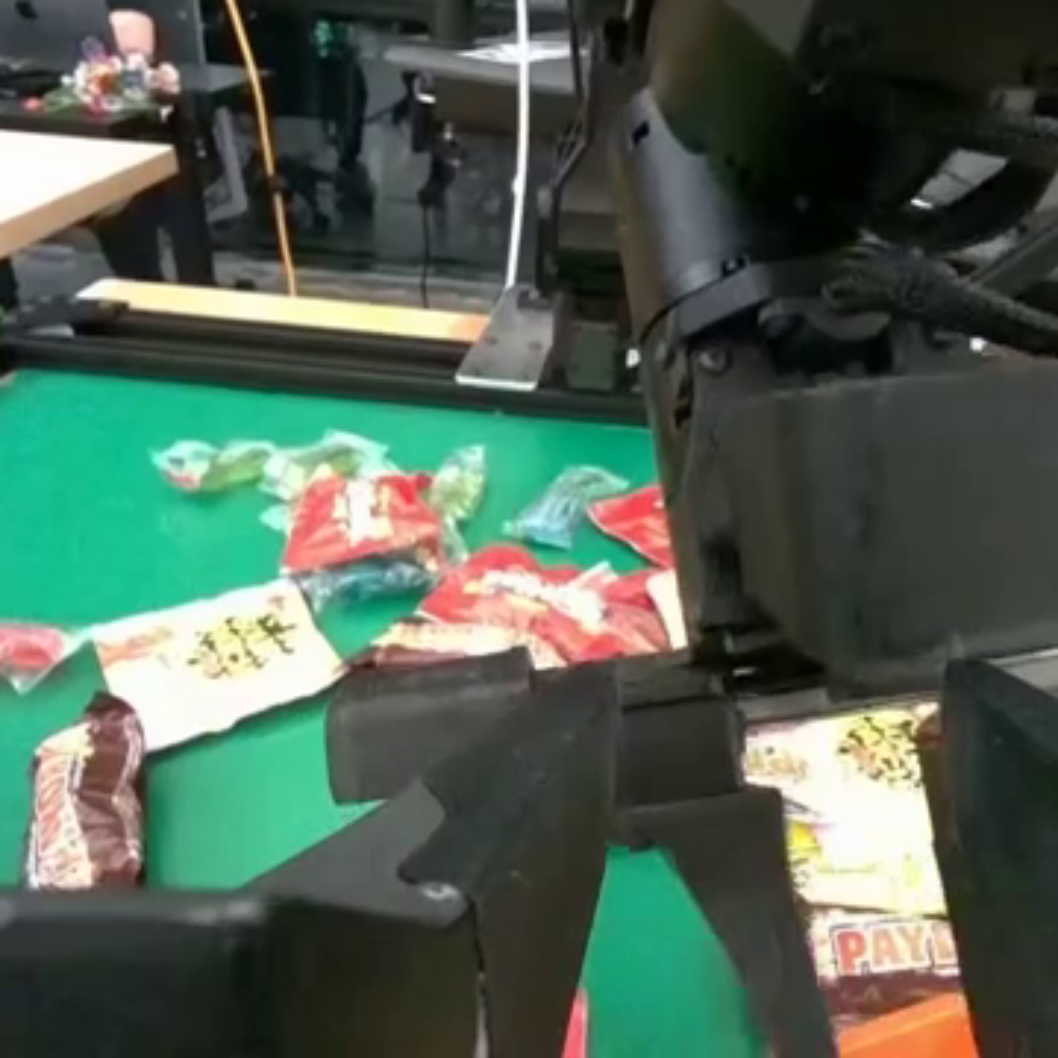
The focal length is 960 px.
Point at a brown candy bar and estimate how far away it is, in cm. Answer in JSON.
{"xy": [86, 762], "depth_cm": 30.9}
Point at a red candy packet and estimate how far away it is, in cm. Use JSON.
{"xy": [630, 515], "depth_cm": 50.0}
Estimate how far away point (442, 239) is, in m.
3.196
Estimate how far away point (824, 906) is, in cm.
30.6
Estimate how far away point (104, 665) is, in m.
0.369
